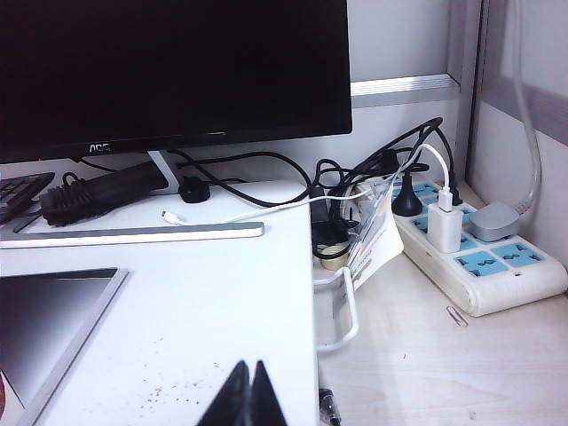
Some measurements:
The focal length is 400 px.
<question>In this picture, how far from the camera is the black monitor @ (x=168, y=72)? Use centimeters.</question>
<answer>About 40.5 cm from the camera.</answer>
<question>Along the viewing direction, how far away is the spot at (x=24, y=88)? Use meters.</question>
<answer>0.421 m, roughly.</answer>
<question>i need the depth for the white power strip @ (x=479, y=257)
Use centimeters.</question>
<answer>Somewhere near 38.2 cm.</answer>
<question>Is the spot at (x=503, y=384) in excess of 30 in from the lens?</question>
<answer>No</answer>
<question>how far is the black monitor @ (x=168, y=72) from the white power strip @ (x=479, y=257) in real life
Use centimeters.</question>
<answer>Best guess: 35.2 cm.</answer>
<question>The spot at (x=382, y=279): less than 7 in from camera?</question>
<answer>No</answer>
